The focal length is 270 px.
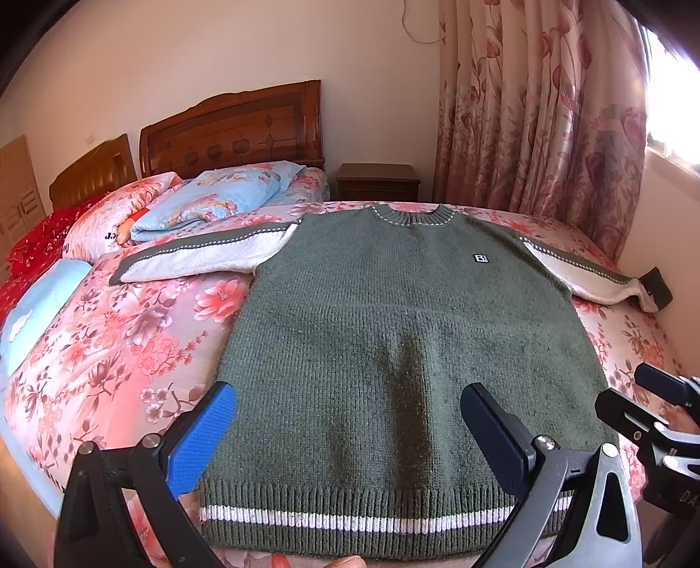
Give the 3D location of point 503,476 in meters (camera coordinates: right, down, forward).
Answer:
(0.052, 0.057, 0.064)

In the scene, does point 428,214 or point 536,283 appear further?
point 428,214

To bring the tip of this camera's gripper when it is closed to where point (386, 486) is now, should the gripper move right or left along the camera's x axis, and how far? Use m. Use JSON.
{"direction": "right", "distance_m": 0.027}

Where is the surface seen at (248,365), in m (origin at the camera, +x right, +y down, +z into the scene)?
(-0.092, 0.056, 0.232)

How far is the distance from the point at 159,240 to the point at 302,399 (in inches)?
20.03

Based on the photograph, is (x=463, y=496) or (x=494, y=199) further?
(x=494, y=199)

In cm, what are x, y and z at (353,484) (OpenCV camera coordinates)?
(0.4, 12.4, 15.4)

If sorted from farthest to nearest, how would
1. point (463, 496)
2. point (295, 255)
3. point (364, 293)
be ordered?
point (295, 255) → point (364, 293) → point (463, 496)

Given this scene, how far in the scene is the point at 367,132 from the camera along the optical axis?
147.6cm

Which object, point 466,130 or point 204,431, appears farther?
point 466,130

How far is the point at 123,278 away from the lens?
1.204 feet

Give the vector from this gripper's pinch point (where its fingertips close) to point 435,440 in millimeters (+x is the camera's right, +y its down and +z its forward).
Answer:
(66, 67, 44)

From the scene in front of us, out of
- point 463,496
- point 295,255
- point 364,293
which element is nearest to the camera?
point 463,496

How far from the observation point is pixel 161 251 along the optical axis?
418mm

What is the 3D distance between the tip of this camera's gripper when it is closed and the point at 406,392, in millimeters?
99

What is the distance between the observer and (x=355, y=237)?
37.7 cm

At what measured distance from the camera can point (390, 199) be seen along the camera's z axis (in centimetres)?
143.4

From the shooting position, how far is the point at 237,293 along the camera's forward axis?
0.325m

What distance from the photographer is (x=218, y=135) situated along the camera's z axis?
1.390 m

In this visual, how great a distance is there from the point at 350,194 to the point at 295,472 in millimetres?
1481

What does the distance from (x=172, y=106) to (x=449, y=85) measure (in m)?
1.897

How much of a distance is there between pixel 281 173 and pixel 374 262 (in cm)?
116.1

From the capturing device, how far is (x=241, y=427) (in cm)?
18.7

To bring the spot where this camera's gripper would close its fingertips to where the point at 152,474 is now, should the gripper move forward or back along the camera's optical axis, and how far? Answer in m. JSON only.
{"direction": "back", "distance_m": 0.083}

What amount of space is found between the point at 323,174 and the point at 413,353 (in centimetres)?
152.6

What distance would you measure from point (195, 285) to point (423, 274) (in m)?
0.311

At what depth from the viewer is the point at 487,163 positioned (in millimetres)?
834
